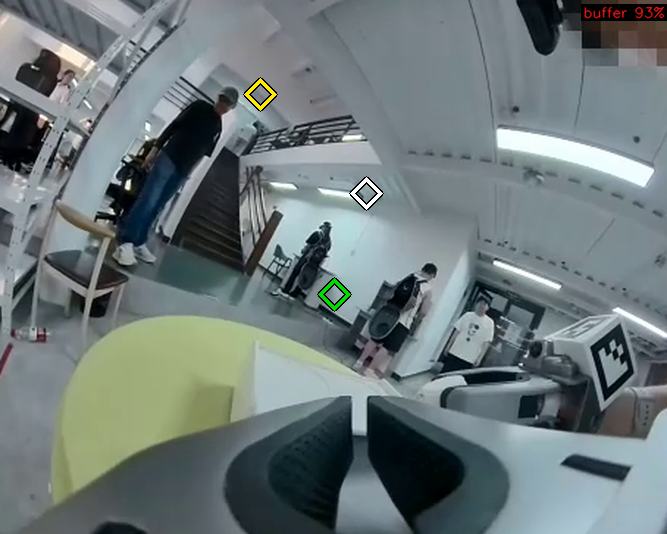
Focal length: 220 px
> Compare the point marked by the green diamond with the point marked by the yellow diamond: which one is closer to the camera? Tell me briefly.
The point marked by the green diamond is in front.
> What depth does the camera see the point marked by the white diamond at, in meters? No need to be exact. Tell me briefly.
The point marked by the white diamond sits about 4.3 m away.
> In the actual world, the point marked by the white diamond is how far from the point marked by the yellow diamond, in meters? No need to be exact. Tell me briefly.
It's about 5.2 m.
